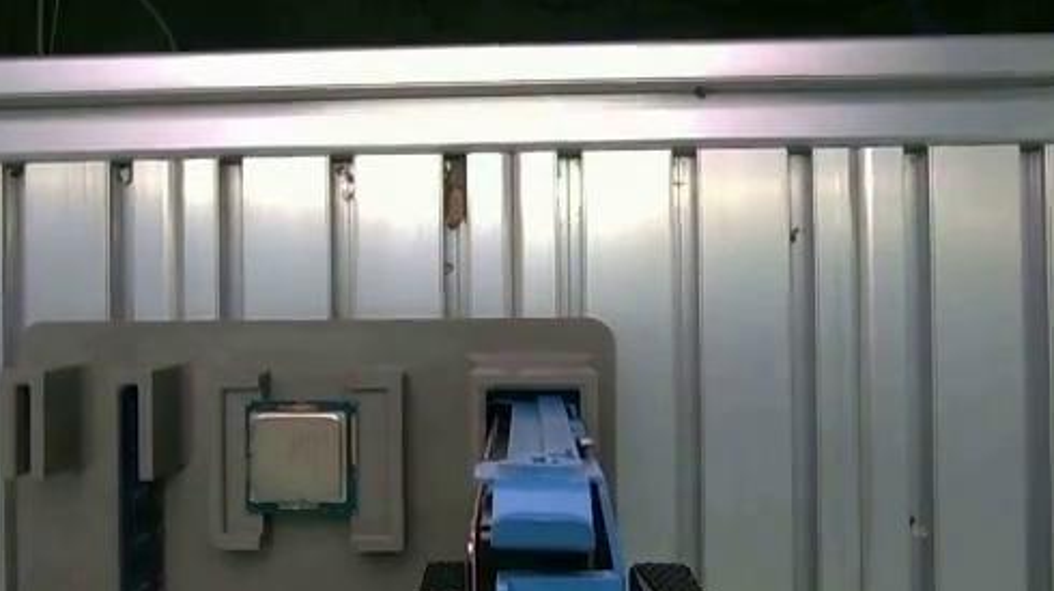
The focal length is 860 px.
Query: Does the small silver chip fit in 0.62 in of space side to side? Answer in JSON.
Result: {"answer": false}
